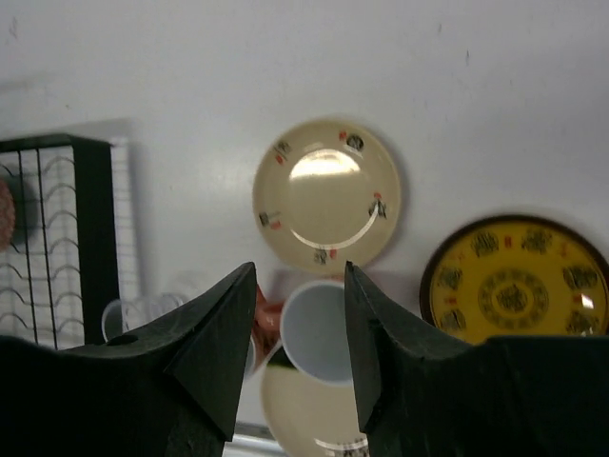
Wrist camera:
In a right-to-left scan of the image, is the black dish rack @ (58, 264) met before or after the midpoint?
Answer: after
Would the NumPy slice img[:, img.shape[1] // 2:] include the part of the black dish rack @ (58, 264)?
Answer: no
